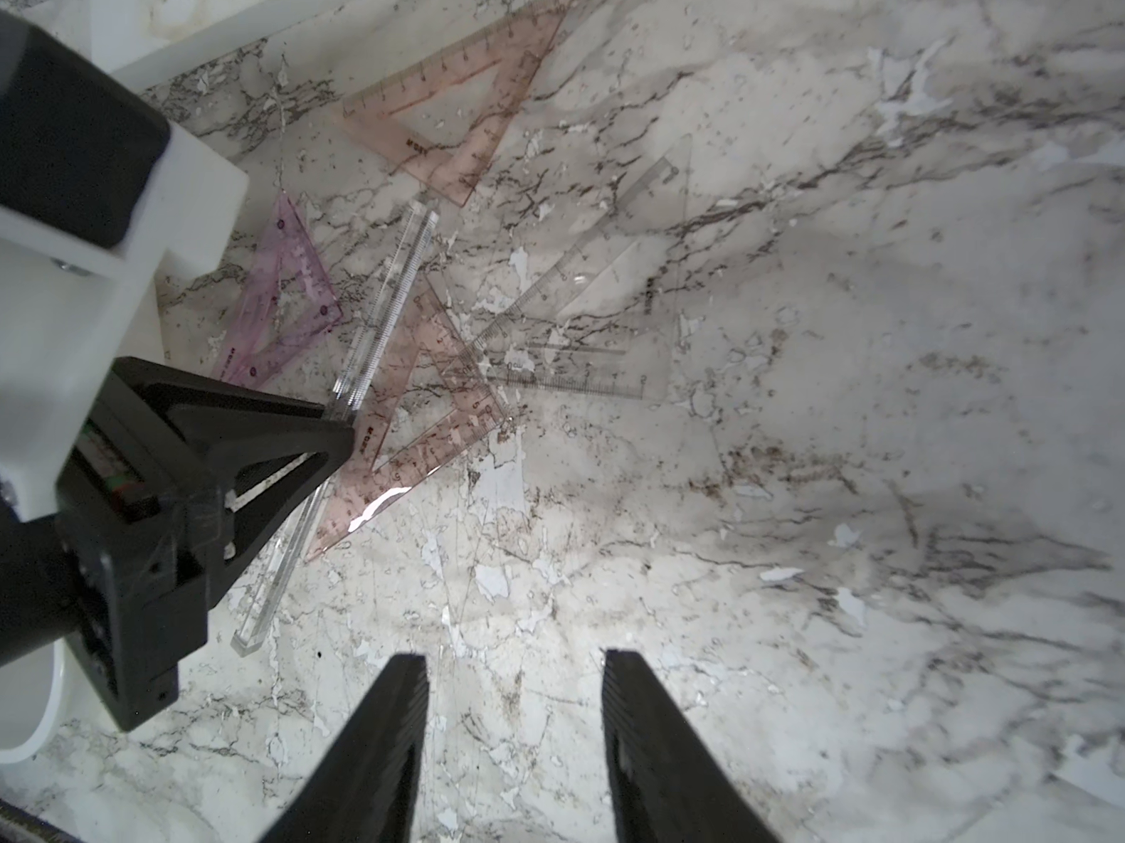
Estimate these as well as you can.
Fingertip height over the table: 87 mm
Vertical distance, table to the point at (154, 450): 102 mm
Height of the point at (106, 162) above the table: 123 mm
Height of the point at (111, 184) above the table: 122 mm
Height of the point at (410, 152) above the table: 0 mm
